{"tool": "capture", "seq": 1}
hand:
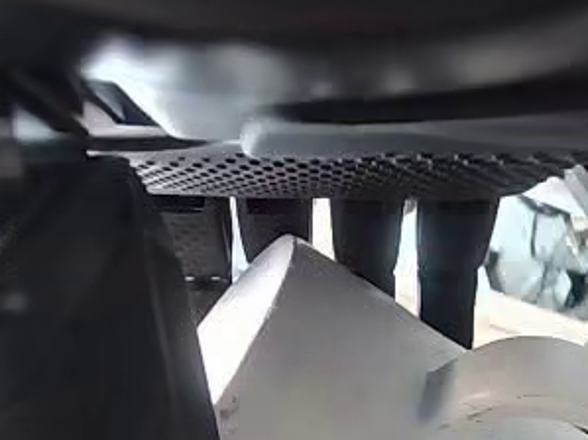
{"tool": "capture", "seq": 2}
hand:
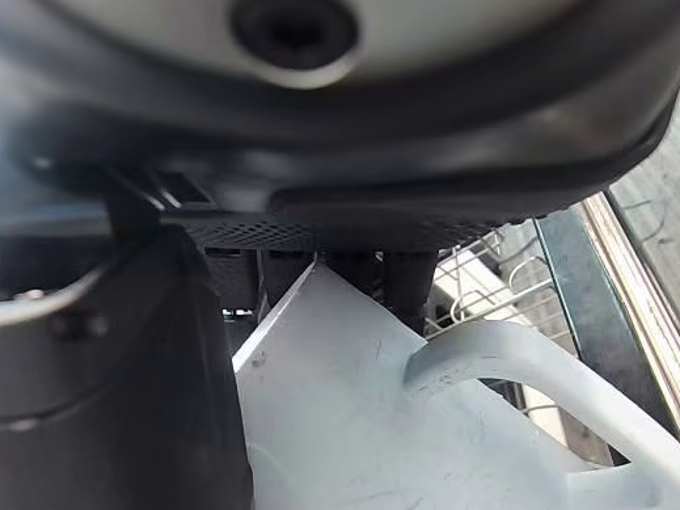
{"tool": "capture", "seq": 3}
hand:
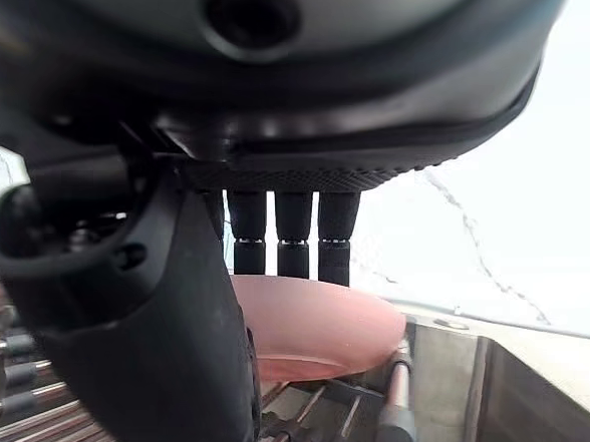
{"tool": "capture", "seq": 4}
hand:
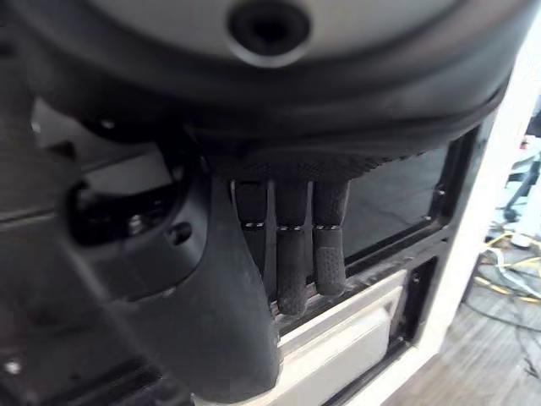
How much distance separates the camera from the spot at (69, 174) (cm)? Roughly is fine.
14
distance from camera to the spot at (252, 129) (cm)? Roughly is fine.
6
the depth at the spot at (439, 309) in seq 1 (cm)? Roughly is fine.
14
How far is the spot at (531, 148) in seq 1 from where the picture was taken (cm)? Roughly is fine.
7
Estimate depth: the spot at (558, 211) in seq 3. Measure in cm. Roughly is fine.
37
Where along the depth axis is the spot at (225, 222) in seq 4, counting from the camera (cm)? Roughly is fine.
8
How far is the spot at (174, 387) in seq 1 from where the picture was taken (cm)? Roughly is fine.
7
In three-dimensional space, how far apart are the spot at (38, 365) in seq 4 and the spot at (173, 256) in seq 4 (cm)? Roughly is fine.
20
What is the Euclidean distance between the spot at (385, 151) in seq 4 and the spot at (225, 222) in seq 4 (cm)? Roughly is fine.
5
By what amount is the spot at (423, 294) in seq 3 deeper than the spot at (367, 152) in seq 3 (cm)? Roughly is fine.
35
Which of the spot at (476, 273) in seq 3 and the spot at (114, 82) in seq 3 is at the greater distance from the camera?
spot at (476, 273) in seq 3
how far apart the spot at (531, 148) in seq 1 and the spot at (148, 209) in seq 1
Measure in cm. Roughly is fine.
4
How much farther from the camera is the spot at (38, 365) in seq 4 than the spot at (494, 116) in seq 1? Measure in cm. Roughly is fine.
11
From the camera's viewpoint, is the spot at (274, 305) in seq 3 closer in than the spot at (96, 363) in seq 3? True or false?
false
